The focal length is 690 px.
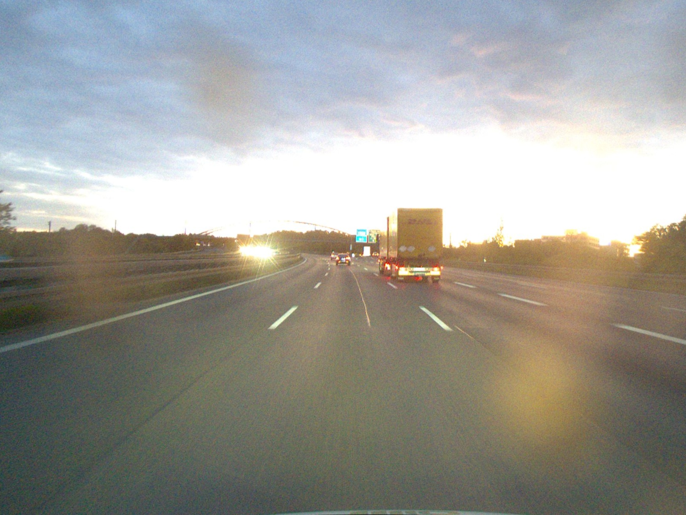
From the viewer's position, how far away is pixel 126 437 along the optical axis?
586cm

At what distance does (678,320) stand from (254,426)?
12.4 metres

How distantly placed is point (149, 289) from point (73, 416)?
59.8 feet

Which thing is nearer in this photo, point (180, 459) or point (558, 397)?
point (180, 459)

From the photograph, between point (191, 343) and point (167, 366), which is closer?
point (167, 366)

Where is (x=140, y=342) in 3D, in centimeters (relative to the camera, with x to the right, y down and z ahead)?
(-358, 143, 1239)

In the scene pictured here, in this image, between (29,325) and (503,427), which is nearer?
(503,427)

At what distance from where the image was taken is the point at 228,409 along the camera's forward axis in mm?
6941

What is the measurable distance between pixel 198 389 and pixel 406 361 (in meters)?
3.34

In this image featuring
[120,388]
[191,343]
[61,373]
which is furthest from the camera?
[191,343]

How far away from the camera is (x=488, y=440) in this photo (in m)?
5.73

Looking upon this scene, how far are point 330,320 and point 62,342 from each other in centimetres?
598

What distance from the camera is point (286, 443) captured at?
18.4ft

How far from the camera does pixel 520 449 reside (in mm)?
5462

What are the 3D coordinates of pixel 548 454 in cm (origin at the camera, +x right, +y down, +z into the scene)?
(159, 145, 530)

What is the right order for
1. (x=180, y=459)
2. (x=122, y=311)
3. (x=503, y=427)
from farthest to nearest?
(x=122, y=311) > (x=503, y=427) > (x=180, y=459)

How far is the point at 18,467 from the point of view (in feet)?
16.7

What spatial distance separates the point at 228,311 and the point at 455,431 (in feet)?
44.3

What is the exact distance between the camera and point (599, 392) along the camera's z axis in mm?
7590

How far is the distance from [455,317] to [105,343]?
831 centimetres

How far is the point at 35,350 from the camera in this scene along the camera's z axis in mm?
11334

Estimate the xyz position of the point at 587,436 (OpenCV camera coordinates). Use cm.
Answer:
(207, 144, 581)

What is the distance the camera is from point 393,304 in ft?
68.6
